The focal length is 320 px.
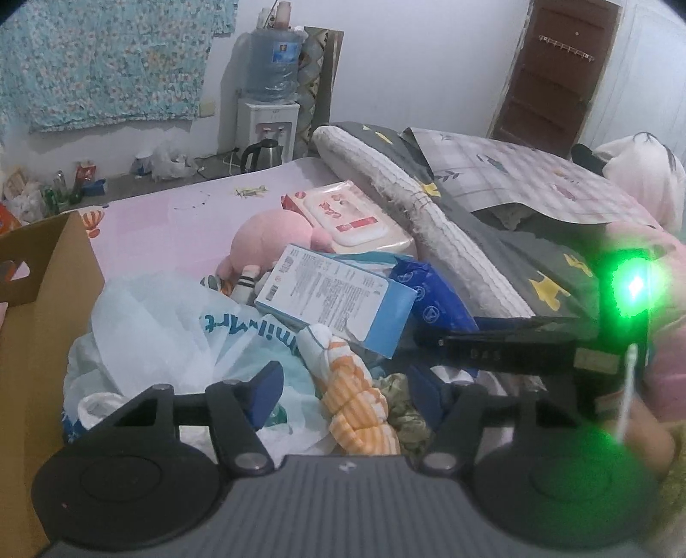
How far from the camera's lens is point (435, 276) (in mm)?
282

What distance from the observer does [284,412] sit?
0.622 feet

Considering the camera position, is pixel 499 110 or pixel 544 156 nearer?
pixel 544 156

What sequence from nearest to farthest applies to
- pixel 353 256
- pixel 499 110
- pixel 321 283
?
pixel 321 283 → pixel 353 256 → pixel 499 110

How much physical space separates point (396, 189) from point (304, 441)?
0.333 m

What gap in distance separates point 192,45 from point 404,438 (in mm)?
1773

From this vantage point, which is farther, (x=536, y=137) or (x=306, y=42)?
(x=536, y=137)

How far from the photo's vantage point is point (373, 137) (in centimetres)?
53.5

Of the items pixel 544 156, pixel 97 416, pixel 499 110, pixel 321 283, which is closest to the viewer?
pixel 97 416

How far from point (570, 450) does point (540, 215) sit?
0.545 m

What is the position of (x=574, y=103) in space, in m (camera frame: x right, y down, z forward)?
(1.750, -1.462, 1.663)

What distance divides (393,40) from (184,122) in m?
1.335

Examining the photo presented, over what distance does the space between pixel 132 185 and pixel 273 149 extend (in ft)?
2.537

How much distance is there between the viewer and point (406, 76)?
1.748 meters

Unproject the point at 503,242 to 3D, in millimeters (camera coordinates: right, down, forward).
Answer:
(231, -76, 431)

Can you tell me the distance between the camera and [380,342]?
10.06 inches

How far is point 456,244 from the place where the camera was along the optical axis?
356 millimetres

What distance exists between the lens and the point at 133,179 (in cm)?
135.4

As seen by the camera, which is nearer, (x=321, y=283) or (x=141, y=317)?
(x=141, y=317)

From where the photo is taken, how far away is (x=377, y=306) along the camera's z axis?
0.884 ft

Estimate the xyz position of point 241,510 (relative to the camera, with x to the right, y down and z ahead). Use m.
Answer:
(-0.018, 0.036, 0.043)

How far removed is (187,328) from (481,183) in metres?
0.497

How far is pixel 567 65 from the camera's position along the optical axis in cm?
155.5
